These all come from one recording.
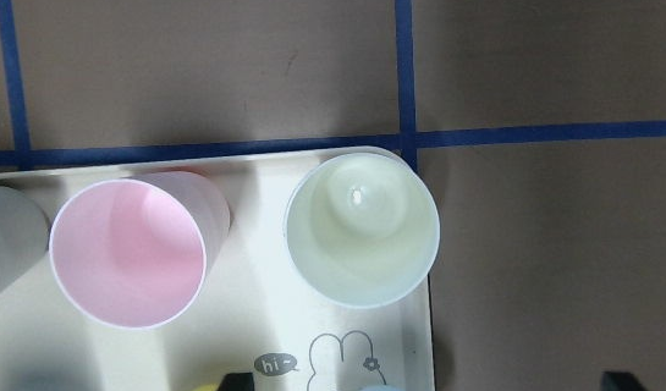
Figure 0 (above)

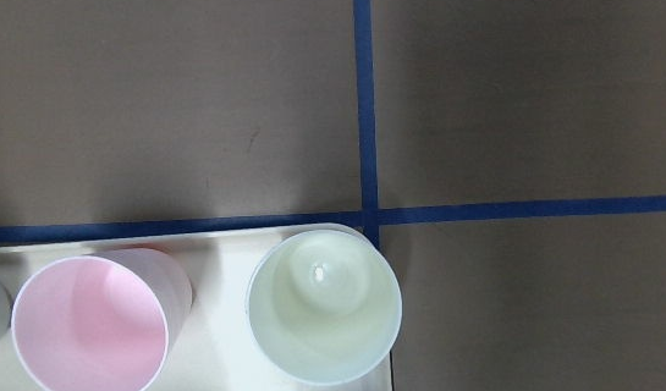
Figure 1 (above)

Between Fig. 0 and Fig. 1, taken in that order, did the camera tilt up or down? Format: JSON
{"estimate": "up"}
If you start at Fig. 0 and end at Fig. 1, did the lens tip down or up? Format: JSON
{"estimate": "up"}
